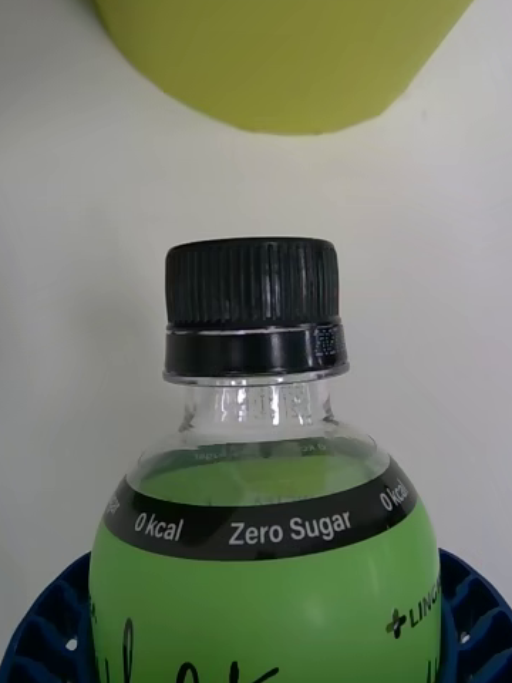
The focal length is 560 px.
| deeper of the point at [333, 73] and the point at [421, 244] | The point at [421, 244]. |
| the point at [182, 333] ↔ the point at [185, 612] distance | 4.4 cm. |
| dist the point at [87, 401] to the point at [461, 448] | 14.1 cm. |
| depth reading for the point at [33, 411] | 19.0 cm. |
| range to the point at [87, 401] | 19.4 cm. |
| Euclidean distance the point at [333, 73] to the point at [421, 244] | 7.8 cm. |
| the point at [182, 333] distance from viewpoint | 9.6 cm. |
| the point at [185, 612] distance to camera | 7.8 cm. |
